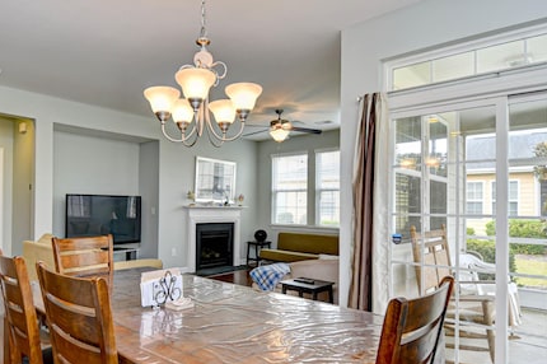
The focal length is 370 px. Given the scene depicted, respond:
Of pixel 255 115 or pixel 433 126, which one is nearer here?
pixel 433 126

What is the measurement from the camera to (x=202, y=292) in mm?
2160

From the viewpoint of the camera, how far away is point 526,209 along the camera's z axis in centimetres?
268

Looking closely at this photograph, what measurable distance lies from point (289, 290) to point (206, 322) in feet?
9.40

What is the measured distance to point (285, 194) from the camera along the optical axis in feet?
27.2

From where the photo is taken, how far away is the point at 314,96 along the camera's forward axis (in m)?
5.25

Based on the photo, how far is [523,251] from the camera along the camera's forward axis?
2665mm

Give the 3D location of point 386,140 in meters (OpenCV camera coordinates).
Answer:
(0.84, -0.31, 3.01)

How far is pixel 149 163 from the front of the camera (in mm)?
6615

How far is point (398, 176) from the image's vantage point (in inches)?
122

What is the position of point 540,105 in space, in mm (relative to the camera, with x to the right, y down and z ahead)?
(1682, -478, 2670)

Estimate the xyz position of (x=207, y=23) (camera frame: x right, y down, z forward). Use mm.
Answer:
(-561, -1309, 3115)

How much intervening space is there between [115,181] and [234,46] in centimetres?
405

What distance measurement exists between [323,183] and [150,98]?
5.79 m

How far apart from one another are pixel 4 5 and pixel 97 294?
2801 millimetres

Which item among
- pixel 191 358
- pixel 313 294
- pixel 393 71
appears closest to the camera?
pixel 191 358

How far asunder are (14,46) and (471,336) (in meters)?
4.62

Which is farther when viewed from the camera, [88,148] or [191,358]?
[88,148]

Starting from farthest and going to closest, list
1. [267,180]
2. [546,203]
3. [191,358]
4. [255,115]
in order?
1. [267,180]
2. [255,115]
3. [546,203]
4. [191,358]

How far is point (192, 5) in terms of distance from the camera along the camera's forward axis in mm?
2832

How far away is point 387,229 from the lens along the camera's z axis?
299cm

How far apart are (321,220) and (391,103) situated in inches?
189

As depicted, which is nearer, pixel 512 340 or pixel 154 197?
pixel 512 340
